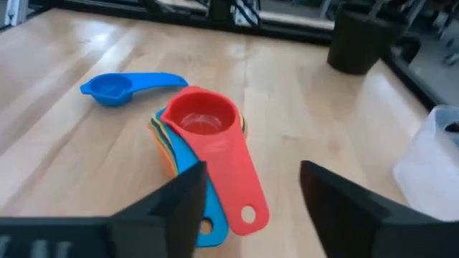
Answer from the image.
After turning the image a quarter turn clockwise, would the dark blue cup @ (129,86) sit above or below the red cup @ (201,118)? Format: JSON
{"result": "above"}
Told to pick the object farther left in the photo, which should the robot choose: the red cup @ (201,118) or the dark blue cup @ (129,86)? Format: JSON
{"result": "the dark blue cup"}
